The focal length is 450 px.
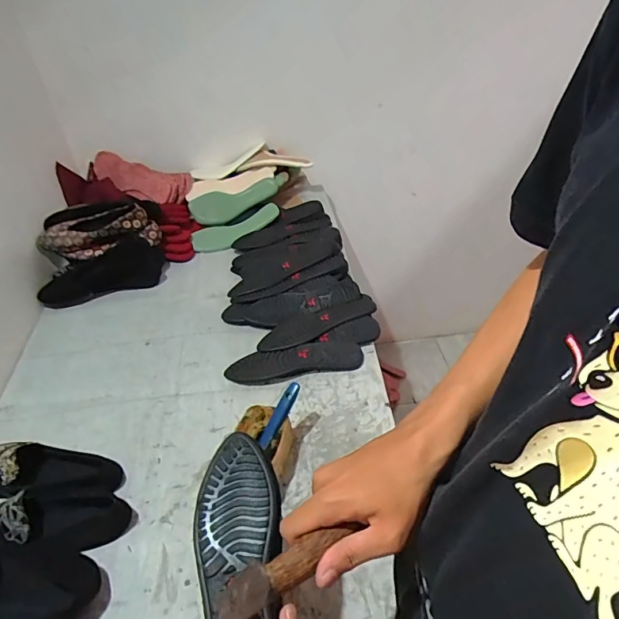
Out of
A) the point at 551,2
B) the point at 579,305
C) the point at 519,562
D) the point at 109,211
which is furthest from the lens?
the point at 551,2

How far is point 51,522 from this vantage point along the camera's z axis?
0.624 m

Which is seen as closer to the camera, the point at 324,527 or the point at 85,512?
the point at 324,527

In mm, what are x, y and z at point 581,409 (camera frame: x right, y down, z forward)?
(124, 46, 206)

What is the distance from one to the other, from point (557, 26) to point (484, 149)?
325mm

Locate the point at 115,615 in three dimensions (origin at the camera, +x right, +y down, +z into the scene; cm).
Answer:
(-23.5, 37.1, 54.8)

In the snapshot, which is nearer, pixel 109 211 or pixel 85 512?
pixel 85 512

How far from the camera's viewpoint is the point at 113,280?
39.49 inches

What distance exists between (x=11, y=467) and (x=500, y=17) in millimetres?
1339

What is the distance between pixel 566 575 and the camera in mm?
230

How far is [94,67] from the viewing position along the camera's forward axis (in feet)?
2.768

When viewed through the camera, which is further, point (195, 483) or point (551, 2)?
point (551, 2)

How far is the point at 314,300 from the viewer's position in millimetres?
904

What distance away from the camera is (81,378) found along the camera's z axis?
0.834 metres

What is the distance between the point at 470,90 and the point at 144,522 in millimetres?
1215

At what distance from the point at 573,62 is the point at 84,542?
1511 millimetres

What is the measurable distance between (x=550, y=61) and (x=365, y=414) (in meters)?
1.081

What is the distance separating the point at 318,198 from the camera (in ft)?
3.942

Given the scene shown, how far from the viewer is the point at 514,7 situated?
3.533 ft

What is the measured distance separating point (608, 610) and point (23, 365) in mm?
939

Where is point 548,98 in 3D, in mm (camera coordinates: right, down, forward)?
(669, -590, 1266)

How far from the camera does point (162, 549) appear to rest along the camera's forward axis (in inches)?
23.75

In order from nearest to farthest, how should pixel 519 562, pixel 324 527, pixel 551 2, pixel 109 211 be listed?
pixel 519 562 → pixel 324 527 → pixel 109 211 → pixel 551 2
